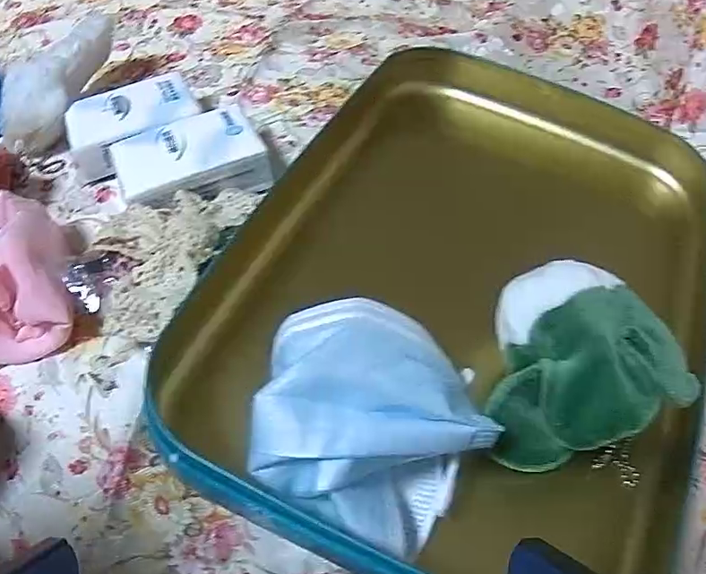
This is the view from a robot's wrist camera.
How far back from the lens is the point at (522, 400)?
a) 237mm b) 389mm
a) 237mm
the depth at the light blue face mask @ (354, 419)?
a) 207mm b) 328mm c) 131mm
a) 207mm
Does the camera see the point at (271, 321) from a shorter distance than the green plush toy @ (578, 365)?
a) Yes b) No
b) No
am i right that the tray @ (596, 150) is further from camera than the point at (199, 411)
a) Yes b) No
a) Yes
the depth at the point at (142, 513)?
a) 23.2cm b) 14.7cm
a) 23.2cm
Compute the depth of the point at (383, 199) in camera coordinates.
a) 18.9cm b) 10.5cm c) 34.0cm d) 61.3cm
c) 34.0cm
